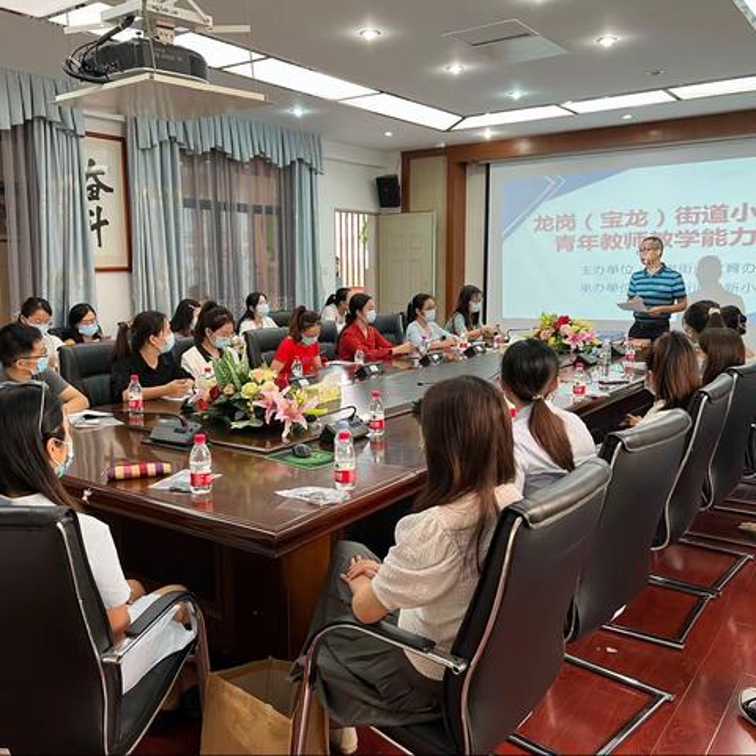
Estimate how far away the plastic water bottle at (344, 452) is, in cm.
202.1
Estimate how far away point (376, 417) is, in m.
2.627
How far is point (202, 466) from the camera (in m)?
1.946
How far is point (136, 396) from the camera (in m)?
2.998
